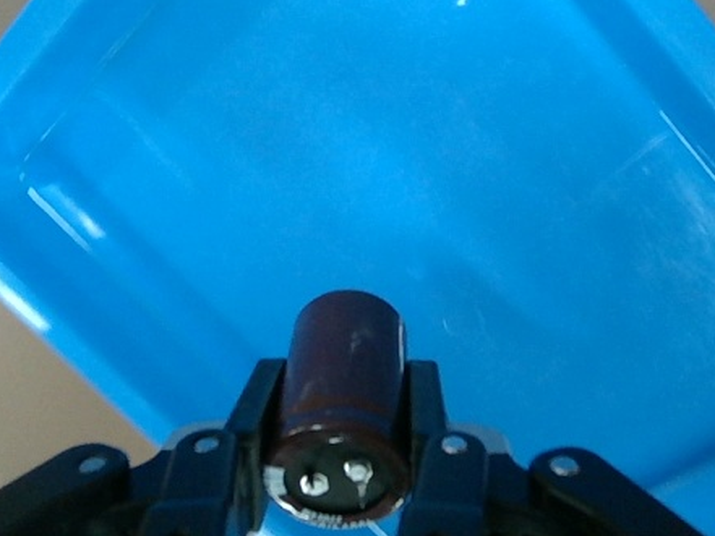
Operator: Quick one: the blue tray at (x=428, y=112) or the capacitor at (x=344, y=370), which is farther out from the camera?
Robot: The blue tray.
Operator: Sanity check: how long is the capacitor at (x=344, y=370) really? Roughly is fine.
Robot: 5 cm.
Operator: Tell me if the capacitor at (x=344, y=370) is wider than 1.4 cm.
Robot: Yes.
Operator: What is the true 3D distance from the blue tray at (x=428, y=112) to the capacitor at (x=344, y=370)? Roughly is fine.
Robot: 12 cm.
